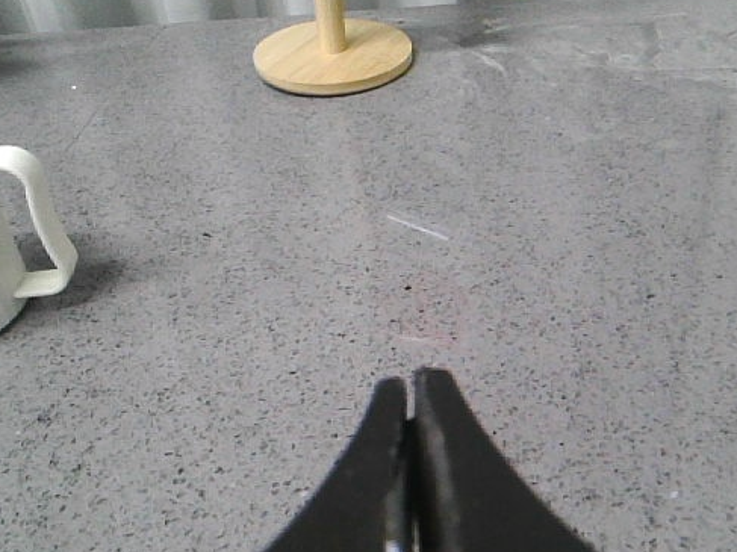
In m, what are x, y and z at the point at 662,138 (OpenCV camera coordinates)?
(0.184, -0.086, 0.455)

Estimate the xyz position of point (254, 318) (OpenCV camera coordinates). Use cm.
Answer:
(-5.4, 2.0, 36.0)

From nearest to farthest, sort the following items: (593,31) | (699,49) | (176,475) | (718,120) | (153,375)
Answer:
(176,475) → (153,375) → (718,120) → (699,49) → (593,31)

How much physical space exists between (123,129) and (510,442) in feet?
1.237

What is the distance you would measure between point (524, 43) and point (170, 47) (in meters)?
0.308

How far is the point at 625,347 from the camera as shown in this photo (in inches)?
12.59

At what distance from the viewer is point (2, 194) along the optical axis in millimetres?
481

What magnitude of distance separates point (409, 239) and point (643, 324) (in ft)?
0.420

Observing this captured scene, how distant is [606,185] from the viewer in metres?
0.420

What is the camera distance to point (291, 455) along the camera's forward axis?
0.295 meters

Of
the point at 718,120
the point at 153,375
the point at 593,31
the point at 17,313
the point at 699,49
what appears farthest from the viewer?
the point at 593,31

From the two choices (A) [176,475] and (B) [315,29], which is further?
(B) [315,29]

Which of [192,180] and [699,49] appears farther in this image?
[699,49]

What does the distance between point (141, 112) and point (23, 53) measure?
0.197 meters

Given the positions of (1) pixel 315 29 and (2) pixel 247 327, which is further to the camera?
(1) pixel 315 29

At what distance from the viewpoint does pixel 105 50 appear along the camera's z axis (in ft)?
2.175

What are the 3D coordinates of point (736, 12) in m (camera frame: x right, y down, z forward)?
(0.308, -0.220, 0.602)

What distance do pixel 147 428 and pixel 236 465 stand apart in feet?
0.147

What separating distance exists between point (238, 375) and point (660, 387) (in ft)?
0.582

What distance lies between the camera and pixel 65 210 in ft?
1.494

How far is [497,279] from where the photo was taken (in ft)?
1.197

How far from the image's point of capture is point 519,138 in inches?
18.58

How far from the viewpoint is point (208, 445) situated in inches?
11.96
